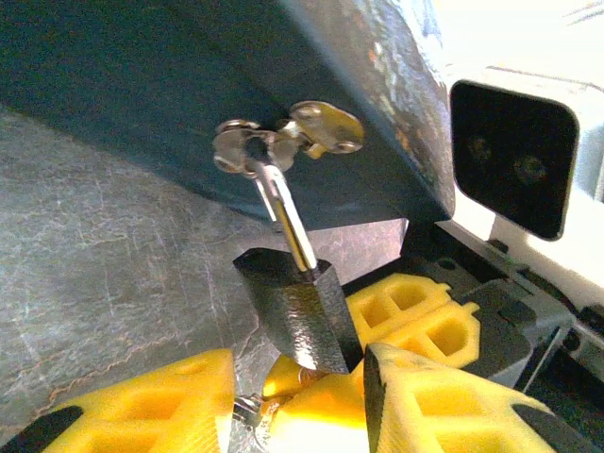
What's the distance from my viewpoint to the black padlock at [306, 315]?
0.084 m
